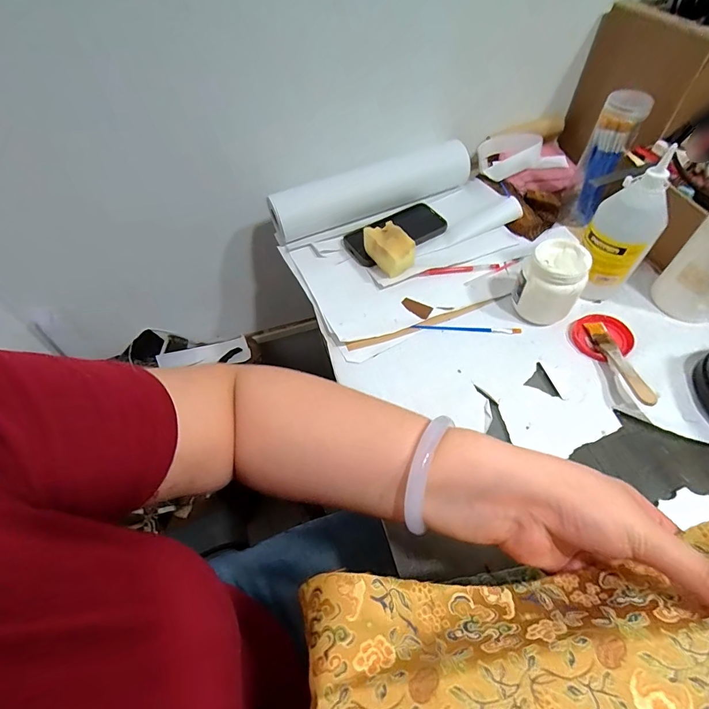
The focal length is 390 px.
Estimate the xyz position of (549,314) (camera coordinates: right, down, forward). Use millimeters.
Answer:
(259, -53, 523)

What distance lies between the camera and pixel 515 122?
2.317ft

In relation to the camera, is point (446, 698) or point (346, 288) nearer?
point (446, 698)

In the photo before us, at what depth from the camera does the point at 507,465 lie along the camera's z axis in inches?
9.80

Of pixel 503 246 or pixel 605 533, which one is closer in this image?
pixel 605 533

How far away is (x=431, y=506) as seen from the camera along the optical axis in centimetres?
26.3

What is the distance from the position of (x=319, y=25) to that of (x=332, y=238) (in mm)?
367

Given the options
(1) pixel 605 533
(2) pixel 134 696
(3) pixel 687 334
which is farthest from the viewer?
(3) pixel 687 334

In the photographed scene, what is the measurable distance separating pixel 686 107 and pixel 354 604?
762mm

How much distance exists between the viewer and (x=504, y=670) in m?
0.199

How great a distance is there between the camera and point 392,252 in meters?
0.557

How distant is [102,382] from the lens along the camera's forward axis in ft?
0.825

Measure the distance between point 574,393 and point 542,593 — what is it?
29.2 centimetres

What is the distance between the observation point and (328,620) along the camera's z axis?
8.87 inches

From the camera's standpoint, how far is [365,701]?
19.6 centimetres

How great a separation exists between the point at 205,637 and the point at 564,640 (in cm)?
19.8

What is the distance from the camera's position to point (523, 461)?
0.817ft

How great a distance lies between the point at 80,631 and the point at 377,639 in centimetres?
14.7

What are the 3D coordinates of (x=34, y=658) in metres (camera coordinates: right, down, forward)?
(-0.124, 0.118, 0.153)

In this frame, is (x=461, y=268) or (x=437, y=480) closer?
(x=437, y=480)

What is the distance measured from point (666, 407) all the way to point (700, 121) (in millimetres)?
435

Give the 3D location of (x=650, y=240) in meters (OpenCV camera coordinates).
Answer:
(0.357, -0.137, 0.477)

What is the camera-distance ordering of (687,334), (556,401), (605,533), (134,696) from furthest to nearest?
(687,334) > (556,401) > (605,533) > (134,696)
